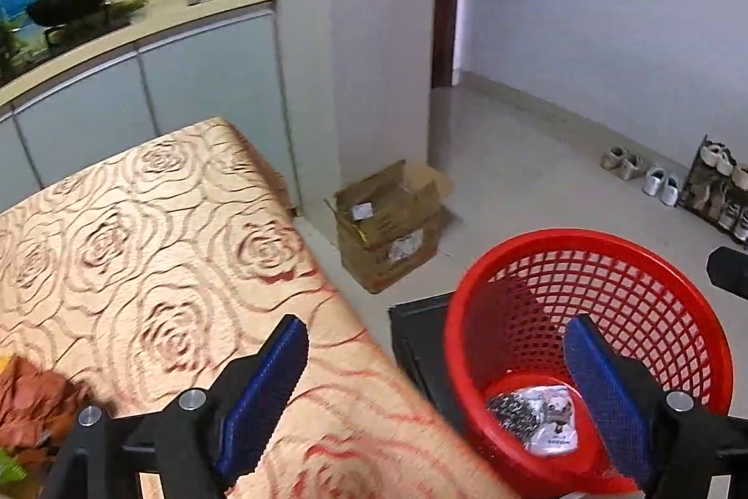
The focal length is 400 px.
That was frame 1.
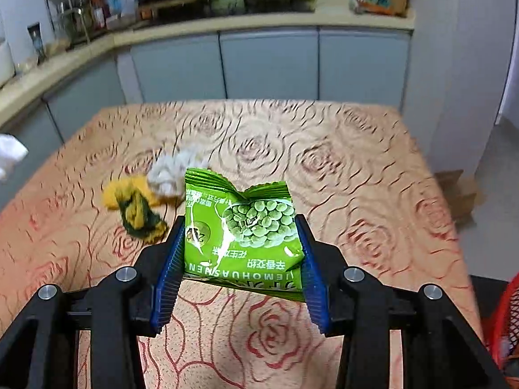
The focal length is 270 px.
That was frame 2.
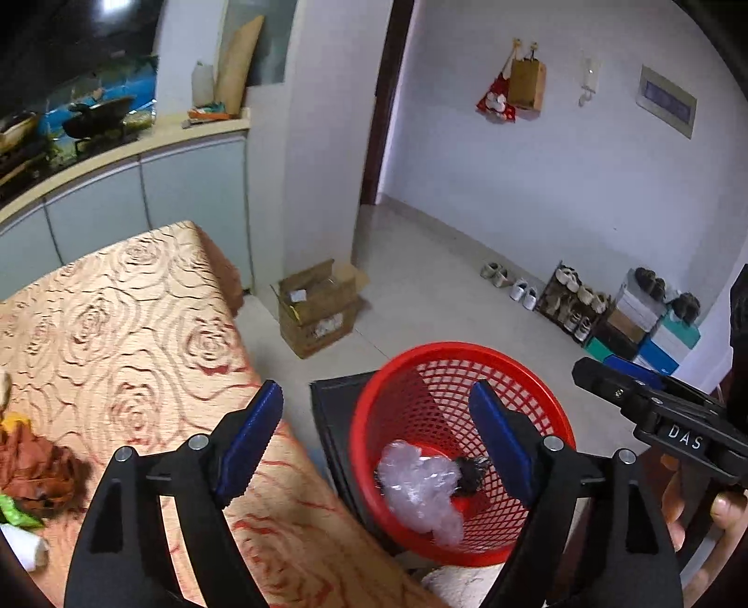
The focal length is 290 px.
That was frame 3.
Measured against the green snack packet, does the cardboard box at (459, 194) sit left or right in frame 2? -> right
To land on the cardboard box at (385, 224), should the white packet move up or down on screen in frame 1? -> up
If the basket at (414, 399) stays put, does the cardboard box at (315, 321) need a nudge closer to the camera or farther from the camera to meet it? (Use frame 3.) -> closer
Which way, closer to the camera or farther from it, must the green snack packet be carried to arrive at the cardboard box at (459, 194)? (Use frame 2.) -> farther
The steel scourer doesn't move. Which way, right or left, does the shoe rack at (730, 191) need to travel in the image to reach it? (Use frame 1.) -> left
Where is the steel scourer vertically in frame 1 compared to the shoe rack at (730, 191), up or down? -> down
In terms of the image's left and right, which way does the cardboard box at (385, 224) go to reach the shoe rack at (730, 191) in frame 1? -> right
